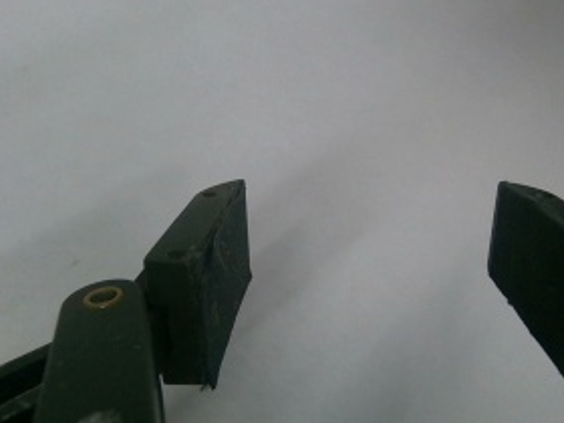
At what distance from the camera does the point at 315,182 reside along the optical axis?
15.5 centimetres

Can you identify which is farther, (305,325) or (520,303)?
(305,325)

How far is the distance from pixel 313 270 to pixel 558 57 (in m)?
0.172

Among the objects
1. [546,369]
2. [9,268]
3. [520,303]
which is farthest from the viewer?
[546,369]

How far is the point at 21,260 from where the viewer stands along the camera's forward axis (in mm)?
129

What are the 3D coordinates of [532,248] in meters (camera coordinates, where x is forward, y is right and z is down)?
(0.084, 0.051, 0.008)

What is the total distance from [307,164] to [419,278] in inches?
2.25

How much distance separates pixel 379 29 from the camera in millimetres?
185

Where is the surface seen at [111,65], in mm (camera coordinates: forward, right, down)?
(154, -57, -50)

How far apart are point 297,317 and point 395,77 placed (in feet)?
0.351

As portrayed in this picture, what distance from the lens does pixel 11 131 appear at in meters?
0.140

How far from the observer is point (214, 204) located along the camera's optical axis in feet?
0.295

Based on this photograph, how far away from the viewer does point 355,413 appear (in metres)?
0.131

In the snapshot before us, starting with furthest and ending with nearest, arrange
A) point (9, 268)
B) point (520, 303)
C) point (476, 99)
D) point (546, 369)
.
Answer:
point (476, 99)
point (546, 369)
point (9, 268)
point (520, 303)

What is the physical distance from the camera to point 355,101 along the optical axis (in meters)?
0.170

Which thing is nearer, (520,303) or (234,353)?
(520,303)

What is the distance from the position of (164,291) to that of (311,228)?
8.3 cm

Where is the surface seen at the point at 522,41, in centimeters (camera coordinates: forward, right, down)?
(20.3, 11.9, -8.4)

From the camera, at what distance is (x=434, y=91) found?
0.591 feet

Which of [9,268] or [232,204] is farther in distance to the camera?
[9,268]

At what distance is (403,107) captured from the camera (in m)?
0.174

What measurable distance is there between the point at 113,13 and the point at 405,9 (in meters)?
0.122
